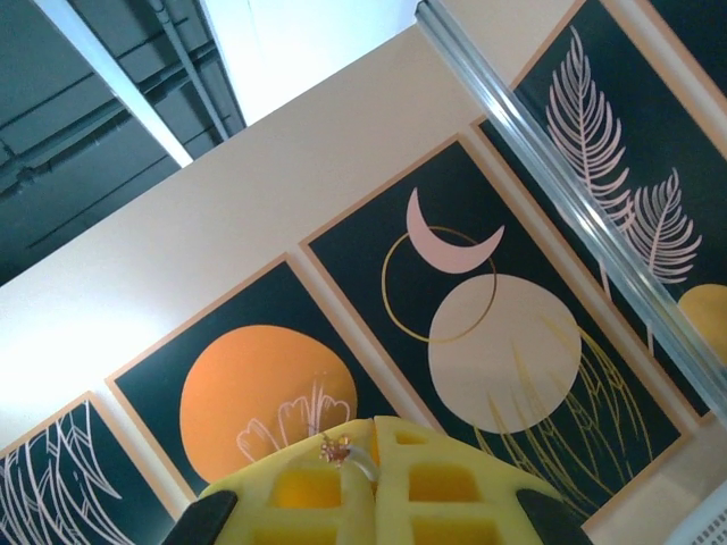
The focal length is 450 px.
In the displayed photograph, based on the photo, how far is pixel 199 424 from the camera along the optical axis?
658mm

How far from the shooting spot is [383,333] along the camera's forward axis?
2.309ft

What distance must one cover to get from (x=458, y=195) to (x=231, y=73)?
2.119m

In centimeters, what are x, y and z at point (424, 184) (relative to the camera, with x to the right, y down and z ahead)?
(10.0, -15.2, 73.8)

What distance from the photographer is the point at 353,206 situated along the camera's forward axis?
72.1cm

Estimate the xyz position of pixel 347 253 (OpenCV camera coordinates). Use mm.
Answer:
(-25, -37, 711)

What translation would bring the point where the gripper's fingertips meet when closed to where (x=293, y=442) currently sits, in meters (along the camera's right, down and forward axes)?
(-0.106, 0.212, 0.576)

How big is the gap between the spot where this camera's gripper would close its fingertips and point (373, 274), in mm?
621

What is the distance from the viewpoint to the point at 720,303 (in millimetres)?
640

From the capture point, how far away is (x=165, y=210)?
0.682 meters

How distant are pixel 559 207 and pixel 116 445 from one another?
782 mm

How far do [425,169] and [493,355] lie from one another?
0.322 meters

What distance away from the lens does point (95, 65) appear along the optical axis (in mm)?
1759

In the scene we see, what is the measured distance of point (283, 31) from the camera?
238.8 cm

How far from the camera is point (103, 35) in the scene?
272.0cm

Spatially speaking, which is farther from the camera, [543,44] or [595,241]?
[595,241]

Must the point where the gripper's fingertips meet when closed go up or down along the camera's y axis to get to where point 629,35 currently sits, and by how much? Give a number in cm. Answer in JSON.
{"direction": "up", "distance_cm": 31.3}

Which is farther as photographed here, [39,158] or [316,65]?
[316,65]

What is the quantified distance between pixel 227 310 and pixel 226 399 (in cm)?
13.2

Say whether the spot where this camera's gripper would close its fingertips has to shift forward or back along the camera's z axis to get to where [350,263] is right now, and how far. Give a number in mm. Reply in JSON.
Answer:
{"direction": "forward", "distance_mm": 617}

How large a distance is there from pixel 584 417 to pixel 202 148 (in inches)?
177.14

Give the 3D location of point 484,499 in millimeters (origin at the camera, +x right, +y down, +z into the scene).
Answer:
(17, 31, 63)

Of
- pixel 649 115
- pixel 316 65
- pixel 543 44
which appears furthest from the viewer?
pixel 316 65

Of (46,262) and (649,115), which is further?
(46,262)

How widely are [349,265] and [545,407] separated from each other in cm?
38.8

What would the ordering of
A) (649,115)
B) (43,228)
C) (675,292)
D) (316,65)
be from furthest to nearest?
(43,228)
(316,65)
(675,292)
(649,115)

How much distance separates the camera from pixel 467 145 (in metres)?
0.752
